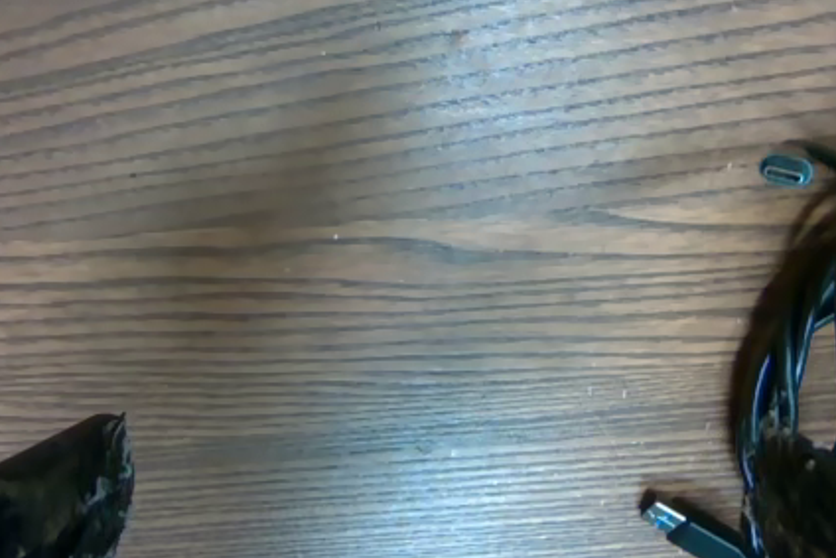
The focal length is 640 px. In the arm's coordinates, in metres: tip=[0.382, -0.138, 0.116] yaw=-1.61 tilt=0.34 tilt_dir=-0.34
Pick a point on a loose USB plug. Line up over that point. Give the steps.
Loose USB plug: pixel (683, 521)
Where the gripper would land: (413, 281)
Gap right in the picture ≈ 0.101 m
Gap up in the picture ≈ -0.093 m
Picture right, in the arm's axes = (cos(yaw), sin(yaw)) = (cos(-1.61), sin(-1.61)) = (-0.039, -0.999)
Picture up, in the arm's axes = (-sin(yaw), cos(yaw)) = (0.999, -0.039)
Move = gap right × picture right + gap up × picture up = 0.101 × (-0.039, -0.999) + (-0.093) × (0.999, -0.039) = (-0.097, -0.097) m
New position = tip + move = (0.382, -0.138) + (-0.097, -0.097) = (0.285, -0.235) m
Distance to move = √((-0.097)² + (-0.097)²) = 0.137 m
Lined up before moving (within 0.02 m)? 0.137 ≥ 0.02, so no
